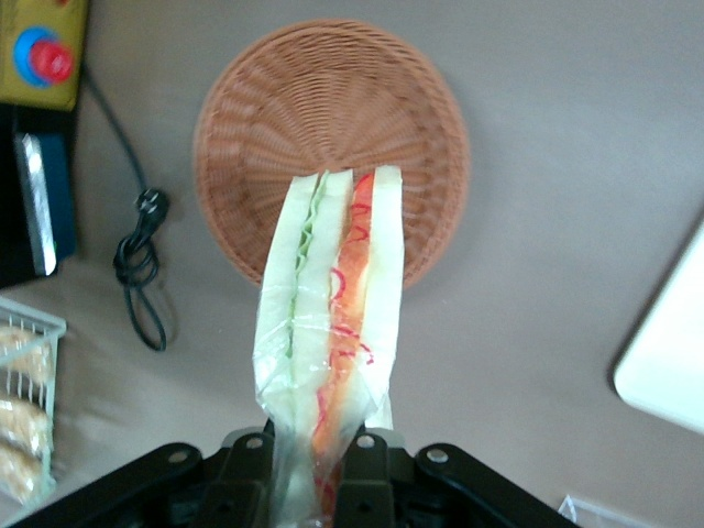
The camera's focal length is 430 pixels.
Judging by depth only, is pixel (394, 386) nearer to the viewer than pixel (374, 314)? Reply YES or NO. NO
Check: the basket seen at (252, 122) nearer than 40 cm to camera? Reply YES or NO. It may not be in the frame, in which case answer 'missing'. NO
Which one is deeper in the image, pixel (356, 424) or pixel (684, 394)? pixel (684, 394)
